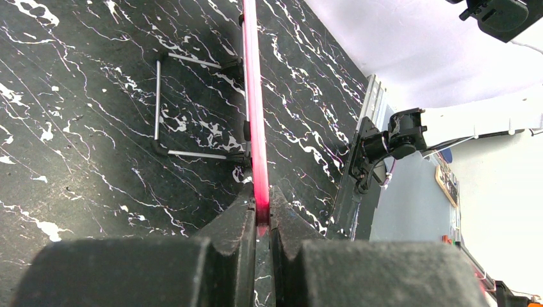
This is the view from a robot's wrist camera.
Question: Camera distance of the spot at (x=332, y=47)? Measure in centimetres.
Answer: ~72.9 centimetres.

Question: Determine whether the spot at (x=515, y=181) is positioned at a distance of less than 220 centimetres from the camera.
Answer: Yes.

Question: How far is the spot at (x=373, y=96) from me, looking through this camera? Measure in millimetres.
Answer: ~792 millimetres.

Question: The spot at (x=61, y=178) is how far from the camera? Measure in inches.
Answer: ~11.1 inches.

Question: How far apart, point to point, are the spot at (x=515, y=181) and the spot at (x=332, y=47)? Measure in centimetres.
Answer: ~163.8 centimetres.

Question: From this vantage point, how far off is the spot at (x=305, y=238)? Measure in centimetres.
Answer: ~7.7 centimetres.

